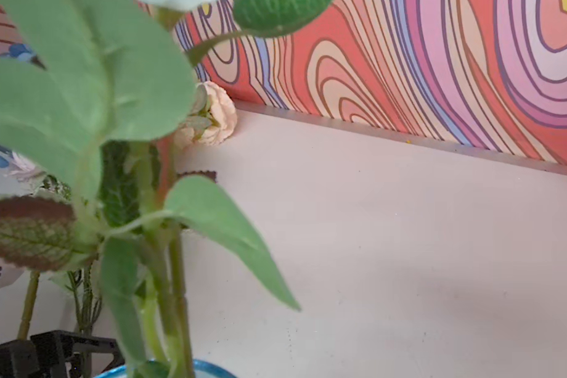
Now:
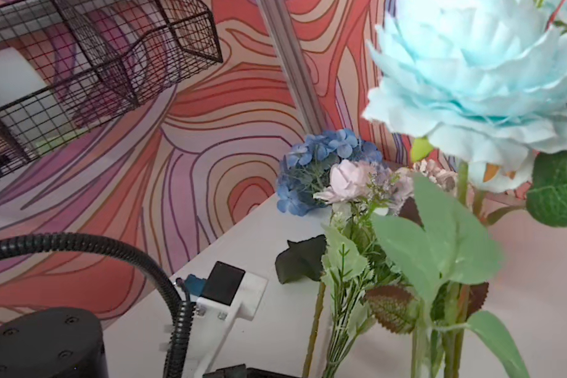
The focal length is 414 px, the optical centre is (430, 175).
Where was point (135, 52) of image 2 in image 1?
out of view
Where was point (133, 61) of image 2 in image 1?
out of view
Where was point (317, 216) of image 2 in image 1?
hidden
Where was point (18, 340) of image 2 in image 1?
moved
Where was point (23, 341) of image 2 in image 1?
moved
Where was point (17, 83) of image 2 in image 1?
out of view
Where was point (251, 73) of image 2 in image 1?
out of view
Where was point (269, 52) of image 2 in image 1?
out of view
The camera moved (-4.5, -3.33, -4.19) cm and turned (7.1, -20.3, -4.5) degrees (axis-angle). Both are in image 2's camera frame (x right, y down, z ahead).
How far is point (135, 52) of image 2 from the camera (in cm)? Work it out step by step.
Match in image 1: out of view, so can't triangulate
Depth by eye: about 58.6 cm
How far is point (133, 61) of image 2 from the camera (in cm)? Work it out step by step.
Match in image 1: out of view, so can't triangulate
Depth by eye: about 58.6 cm
